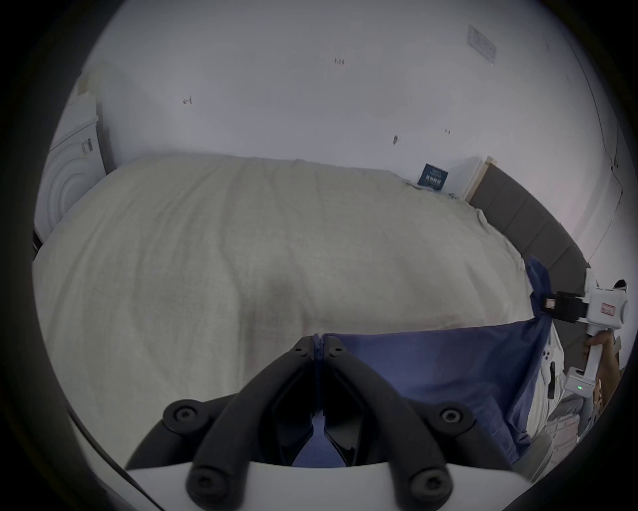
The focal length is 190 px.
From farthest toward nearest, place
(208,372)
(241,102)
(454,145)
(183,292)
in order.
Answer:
1. (454,145)
2. (241,102)
3. (183,292)
4. (208,372)

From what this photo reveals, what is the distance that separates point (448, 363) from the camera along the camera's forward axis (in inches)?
7.71

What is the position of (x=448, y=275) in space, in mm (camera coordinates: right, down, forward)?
(315, 48, 391)

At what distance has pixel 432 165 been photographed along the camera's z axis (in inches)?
32.19

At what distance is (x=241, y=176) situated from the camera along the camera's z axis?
53.5 centimetres

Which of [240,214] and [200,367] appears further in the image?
[240,214]

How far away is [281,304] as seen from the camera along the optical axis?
10.79 inches

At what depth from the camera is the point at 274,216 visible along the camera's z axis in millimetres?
415

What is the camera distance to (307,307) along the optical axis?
0.279 m

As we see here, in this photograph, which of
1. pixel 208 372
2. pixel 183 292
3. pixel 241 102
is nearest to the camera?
pixel 208 372

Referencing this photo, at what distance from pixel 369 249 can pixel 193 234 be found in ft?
1.233

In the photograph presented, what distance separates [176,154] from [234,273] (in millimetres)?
836

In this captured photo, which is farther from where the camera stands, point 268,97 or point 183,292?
point 268,97

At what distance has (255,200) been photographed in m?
0.447

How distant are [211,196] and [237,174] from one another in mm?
159

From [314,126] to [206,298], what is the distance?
77.3 cm

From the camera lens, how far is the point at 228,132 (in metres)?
0.660

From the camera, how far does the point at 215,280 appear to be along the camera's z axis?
27.4cm

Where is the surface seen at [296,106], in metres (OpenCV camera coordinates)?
(-0.094, -0.618, 0.618)

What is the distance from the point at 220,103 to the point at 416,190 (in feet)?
3.137

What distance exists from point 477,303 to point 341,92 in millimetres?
874

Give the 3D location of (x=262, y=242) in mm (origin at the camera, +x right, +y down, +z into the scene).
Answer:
(-109, -27, 351)

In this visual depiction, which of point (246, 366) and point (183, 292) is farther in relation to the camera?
point (183, 292)
